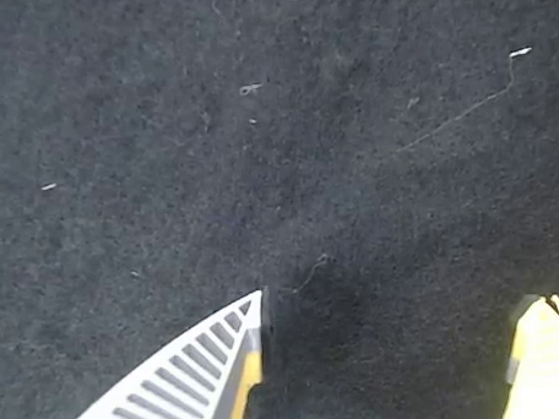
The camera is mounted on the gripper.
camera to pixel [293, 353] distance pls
Roughly 0.140 meters from the viewpoint.
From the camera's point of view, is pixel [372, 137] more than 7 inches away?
No
